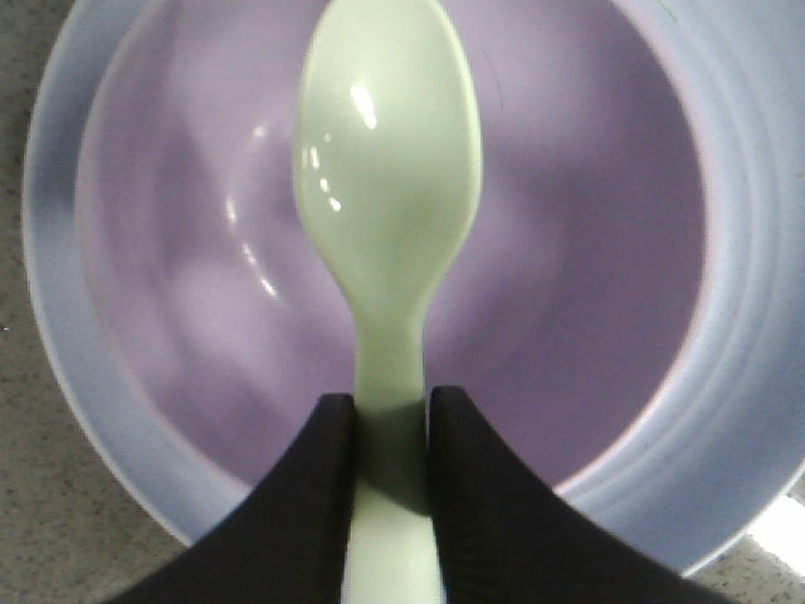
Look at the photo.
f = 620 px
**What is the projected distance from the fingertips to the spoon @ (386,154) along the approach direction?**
Still 0.013 m.

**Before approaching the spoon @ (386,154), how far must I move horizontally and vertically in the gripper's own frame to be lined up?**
Move 0.001 m left and 0.051 m up.

